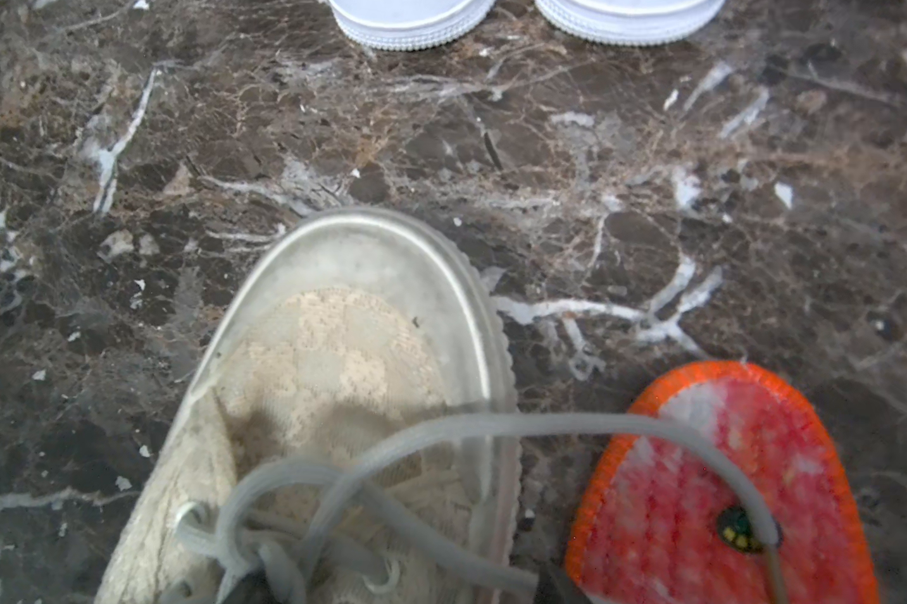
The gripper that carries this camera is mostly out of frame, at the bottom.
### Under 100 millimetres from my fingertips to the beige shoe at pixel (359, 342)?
yes

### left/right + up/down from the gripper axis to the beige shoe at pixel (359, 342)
11 millimetres to the left; 37 millimetres up

